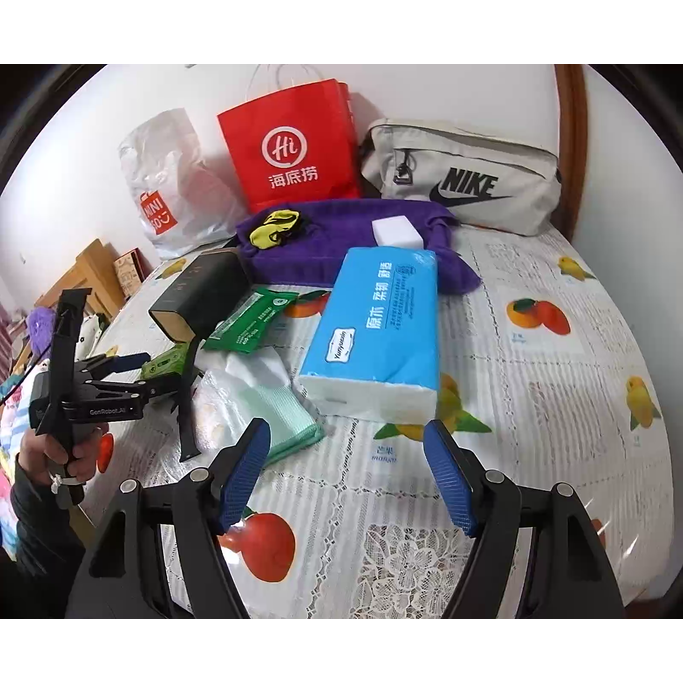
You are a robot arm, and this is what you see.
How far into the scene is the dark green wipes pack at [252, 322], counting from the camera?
Maybe 24.9 cm.

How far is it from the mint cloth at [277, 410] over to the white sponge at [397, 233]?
Around 25.3 cm, point to point.

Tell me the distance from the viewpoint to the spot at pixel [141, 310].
Around 38.0 cm.

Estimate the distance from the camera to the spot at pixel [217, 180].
Roughly 40.4 cm.

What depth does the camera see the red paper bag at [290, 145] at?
Roughly 35.1 cm.

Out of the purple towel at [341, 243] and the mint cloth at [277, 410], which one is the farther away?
I think the purple towel.

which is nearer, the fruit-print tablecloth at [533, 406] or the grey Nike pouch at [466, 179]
The closer one is the fruit-print tablecloth.

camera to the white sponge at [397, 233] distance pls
Looks like 30.4 cm.

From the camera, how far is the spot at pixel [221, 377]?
It's about 20.2 cm away.

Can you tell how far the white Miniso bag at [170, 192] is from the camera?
Depth: 33.9 cm.

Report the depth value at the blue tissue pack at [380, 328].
Roughly 17.2 cm.

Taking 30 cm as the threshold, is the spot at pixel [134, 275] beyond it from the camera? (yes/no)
yes

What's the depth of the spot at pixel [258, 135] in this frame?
Roughly 33.3 cm from the viewpoint.

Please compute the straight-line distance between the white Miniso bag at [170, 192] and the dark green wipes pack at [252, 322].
That's roughly 37.1 cm.

